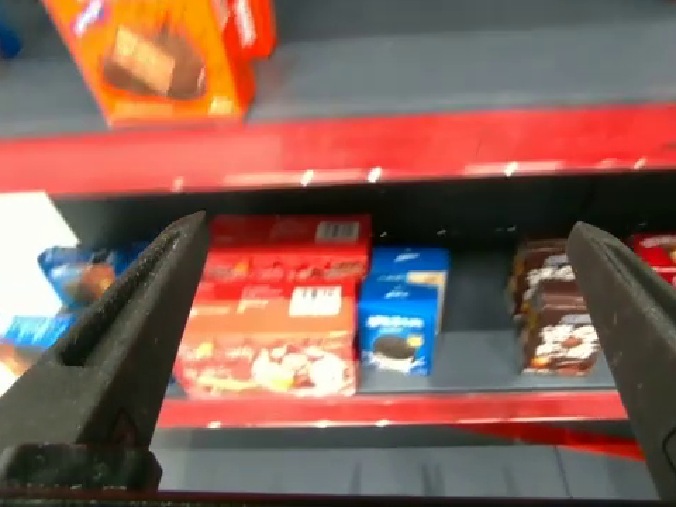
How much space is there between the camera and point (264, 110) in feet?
1.089

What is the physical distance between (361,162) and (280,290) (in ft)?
0.892

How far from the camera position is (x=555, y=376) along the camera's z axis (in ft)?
2.043

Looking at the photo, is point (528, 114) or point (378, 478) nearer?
point (528, 114)

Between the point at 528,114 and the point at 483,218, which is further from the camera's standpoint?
the point at 483,218

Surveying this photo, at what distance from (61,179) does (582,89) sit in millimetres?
372

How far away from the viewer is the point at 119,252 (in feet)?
2.347

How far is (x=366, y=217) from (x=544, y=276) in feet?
0.802

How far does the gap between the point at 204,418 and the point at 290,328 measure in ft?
0.783

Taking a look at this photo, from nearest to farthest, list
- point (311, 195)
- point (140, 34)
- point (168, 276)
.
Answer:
point (168, 276) → point (140, 34) → point (311, 195)

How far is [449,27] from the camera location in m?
0.414

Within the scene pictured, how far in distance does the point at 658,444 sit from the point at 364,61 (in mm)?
348

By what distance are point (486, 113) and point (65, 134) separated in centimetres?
28.7

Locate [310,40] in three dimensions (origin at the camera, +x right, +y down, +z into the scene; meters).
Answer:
(-0.025, -0.185, 0.416)

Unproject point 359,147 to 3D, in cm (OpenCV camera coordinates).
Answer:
(1.4, -7.2, 32.3)

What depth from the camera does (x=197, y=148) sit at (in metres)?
0.329

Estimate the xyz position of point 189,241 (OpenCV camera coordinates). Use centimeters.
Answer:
(-3.6, -0.3, 11.4)

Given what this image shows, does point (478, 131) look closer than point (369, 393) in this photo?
Yes

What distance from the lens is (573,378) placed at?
620mm

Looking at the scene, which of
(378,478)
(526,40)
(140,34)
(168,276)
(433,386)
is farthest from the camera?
(378,478)

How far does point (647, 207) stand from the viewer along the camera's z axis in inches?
29.27

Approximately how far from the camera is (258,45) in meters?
0.392

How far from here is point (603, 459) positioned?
0.899 m
